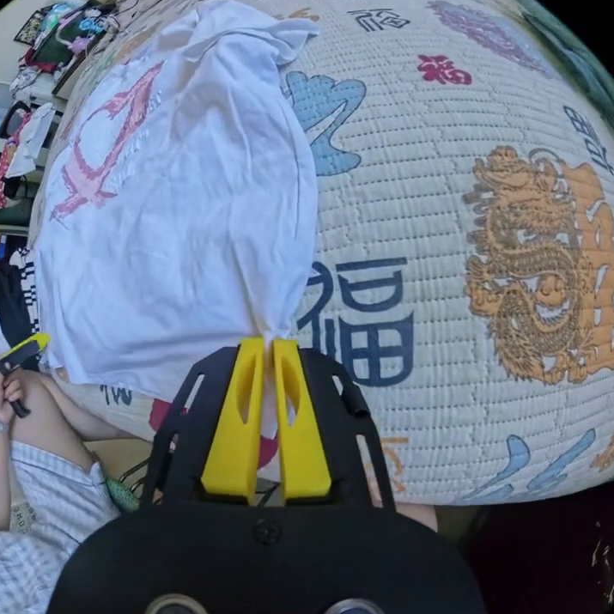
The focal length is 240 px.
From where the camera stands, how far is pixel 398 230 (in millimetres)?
164

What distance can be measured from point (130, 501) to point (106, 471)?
117 mm

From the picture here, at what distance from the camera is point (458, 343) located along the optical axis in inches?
5.90

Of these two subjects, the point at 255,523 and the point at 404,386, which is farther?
the point at 404,386

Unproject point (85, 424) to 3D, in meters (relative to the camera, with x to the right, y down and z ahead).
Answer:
(-0.523, 0.263, 0.363)

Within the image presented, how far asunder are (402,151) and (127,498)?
64.0 centimetres

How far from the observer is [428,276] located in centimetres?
15.9

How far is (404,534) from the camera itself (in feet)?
0.124

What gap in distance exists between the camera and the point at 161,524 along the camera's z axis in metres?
0.033

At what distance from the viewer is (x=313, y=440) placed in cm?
6.6

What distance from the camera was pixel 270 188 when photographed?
17.8 centimetres

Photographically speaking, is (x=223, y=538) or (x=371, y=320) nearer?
(x=223, y=538)

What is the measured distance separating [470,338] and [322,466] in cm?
14.2

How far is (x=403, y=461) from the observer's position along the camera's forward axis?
14.9cm

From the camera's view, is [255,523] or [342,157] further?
[342,157]

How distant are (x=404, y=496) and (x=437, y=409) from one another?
80 mm

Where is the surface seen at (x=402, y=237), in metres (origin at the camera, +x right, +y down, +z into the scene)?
(0.067, -0.049, 0.163)

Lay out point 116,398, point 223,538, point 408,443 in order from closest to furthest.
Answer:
1. point 223,538
2. point 408,443
3. point 116,398

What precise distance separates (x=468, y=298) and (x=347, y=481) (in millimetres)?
148

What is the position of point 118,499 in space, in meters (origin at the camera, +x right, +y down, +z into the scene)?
(-0.360, 0.368, 0.272)

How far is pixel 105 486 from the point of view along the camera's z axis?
10.96 inches

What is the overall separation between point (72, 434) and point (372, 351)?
2.202ft

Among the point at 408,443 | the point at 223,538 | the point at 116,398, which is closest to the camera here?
the point at 223,538
